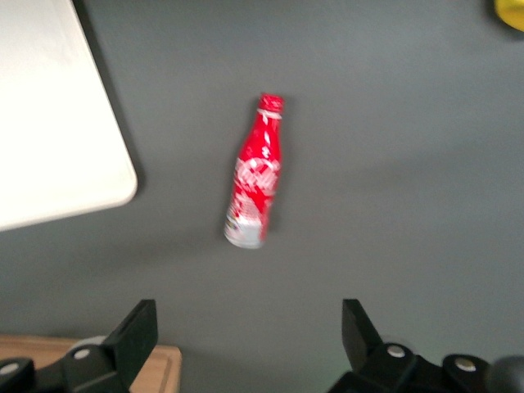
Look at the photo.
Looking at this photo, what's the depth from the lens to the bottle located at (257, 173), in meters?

It's 0.363 m away.

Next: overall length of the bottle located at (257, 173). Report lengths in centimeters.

Best guess, 18.8 cm.

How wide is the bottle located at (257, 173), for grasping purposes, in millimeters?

Looks like 52 mm.

